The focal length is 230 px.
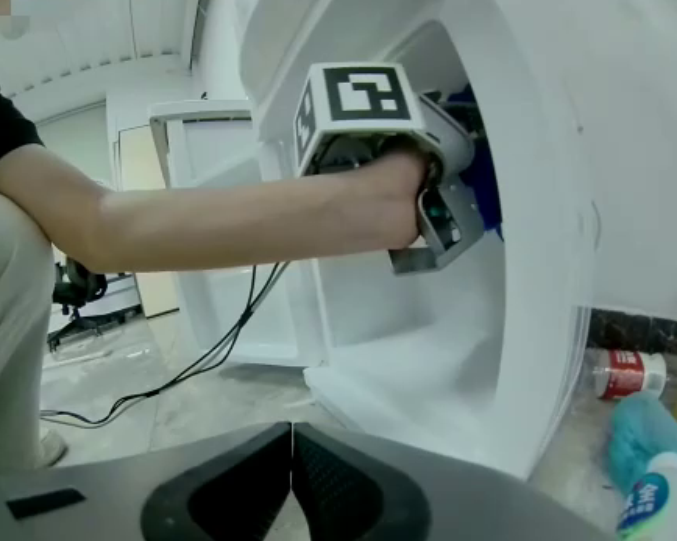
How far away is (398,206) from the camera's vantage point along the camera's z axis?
16.3cm

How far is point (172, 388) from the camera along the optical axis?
383 mm

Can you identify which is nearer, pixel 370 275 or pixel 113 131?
pixel 370 275

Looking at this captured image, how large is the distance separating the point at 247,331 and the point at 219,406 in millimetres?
147

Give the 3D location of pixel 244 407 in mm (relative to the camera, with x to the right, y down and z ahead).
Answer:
(-146, 220, 314)

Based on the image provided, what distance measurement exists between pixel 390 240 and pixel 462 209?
5.7 cm

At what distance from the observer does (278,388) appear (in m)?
0.362

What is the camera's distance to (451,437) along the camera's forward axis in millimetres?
171

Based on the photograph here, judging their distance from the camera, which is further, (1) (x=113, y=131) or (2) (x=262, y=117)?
(1) (x=113, y=131)

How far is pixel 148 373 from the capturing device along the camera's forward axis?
0.469 meters

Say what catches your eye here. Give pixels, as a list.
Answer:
- cabinet (548, 261)
- blue cloth (481, 175)

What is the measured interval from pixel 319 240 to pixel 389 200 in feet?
0.177

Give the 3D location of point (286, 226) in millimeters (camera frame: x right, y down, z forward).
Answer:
(-32, -28, 147)

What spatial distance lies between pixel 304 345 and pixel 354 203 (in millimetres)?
252

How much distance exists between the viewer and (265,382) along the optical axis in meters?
0.387

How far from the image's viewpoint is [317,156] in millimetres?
168

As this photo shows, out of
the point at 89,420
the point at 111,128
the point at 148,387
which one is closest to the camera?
the point at 89,420

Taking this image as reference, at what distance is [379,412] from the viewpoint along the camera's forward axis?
0.735 feet
